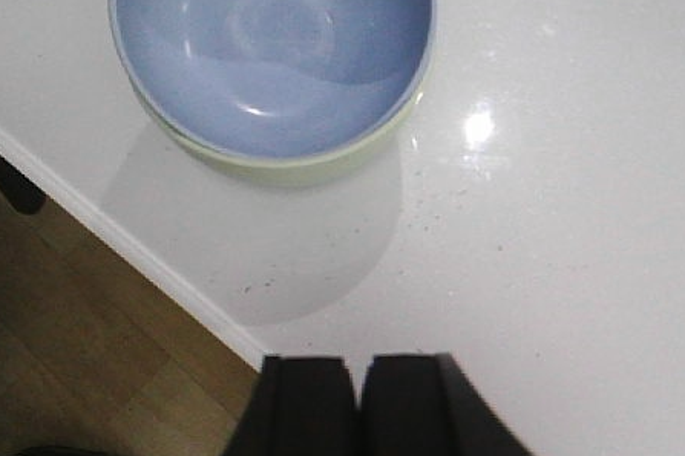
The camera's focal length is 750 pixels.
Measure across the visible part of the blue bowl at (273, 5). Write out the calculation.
True span ≈ 13.2 cm
Edge pixels: (111, 13), (432, 13)
Apparent span = 432 - 111 = 321 px
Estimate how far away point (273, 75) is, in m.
0.364
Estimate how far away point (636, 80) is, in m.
0.387
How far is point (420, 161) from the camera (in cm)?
36.7
